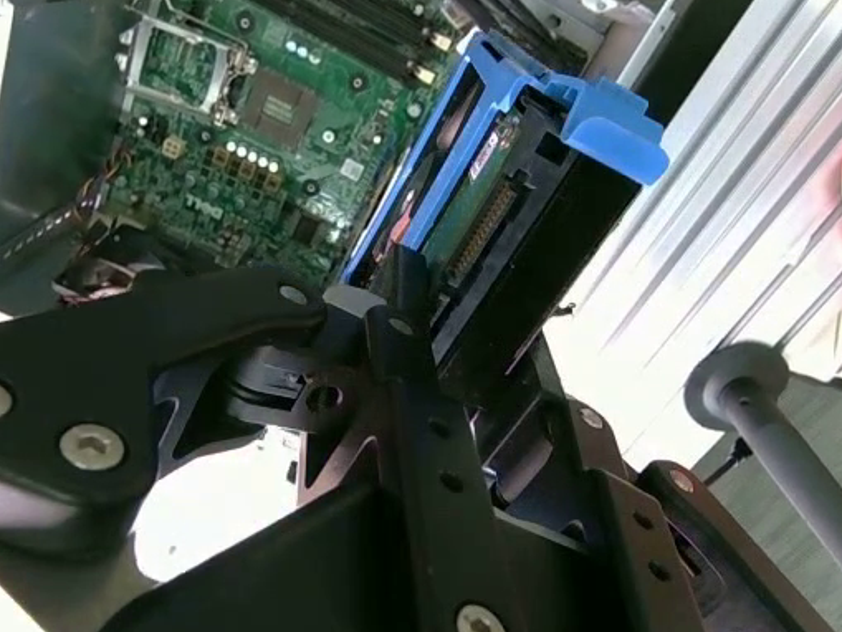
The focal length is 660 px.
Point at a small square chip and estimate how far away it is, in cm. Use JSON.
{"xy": [280, 108], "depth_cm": 41.4}
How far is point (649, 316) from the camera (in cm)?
50.2
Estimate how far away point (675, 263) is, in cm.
48.0
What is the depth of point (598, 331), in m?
0.510
